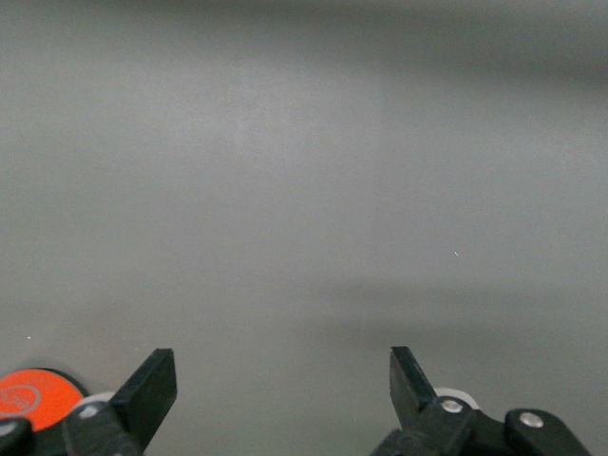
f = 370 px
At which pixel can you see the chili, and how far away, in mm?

not visible

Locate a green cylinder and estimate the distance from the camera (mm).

not visible

Does the photo show an orange cylinder? Yes or no?

yes

